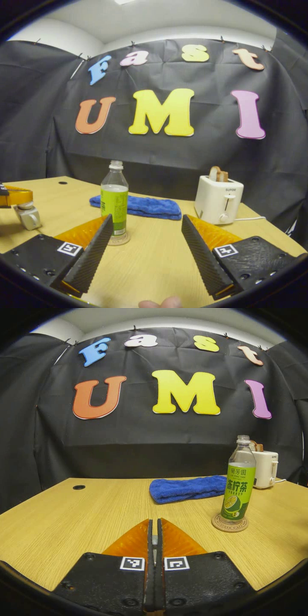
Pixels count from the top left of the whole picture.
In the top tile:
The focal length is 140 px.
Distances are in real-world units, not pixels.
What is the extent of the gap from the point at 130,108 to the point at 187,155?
475 millimetres

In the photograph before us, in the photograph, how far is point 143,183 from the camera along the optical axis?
72.5 centimetres

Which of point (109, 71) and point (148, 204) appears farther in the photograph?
point (109, 71)

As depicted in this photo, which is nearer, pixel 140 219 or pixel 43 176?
pixel 140 219

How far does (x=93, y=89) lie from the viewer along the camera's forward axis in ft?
3.151

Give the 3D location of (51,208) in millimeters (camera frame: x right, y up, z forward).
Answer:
(-368, -221, 355)

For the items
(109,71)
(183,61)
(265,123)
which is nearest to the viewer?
(265,123)

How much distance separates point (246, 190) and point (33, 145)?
5.249 feet

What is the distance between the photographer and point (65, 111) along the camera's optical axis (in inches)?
40.17

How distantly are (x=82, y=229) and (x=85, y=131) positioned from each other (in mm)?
930

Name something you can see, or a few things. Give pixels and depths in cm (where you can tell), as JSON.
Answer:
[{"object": "water bottle", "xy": [114, 205]}, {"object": "teapot", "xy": [29, 218]}, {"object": "toaster", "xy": [218, 199], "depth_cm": 36.9}]

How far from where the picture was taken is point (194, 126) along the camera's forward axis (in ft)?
2.165

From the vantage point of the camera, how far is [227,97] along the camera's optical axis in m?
0.612

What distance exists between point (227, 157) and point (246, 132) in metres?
0.171

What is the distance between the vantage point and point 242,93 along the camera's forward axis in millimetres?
568

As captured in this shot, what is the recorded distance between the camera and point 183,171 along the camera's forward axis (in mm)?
655

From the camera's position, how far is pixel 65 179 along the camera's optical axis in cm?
79.4

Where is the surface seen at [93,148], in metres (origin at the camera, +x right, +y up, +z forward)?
(-0.389, 0.038, 0.832)
